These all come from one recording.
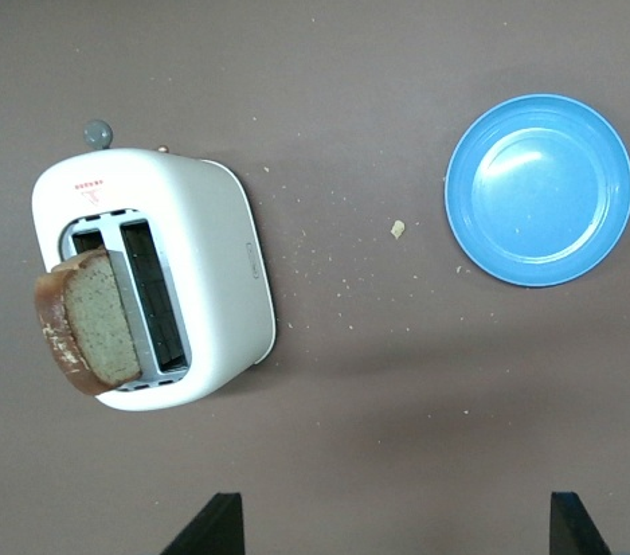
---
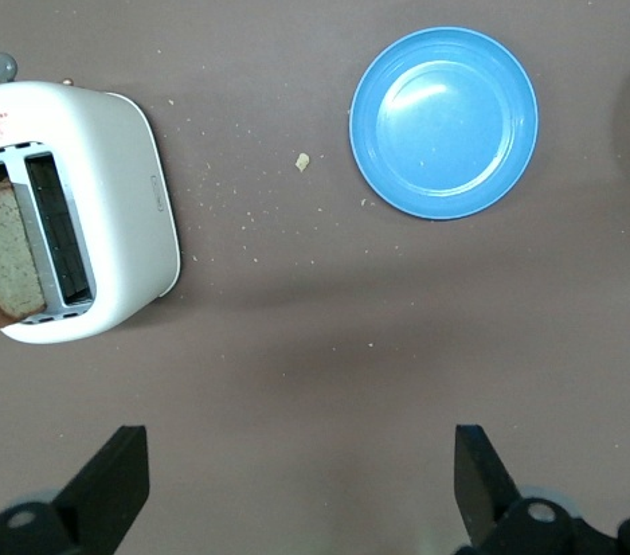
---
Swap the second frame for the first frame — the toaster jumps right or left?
Right

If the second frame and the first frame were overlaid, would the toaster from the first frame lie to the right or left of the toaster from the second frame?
Right

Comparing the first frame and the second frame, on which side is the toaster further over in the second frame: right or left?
Left

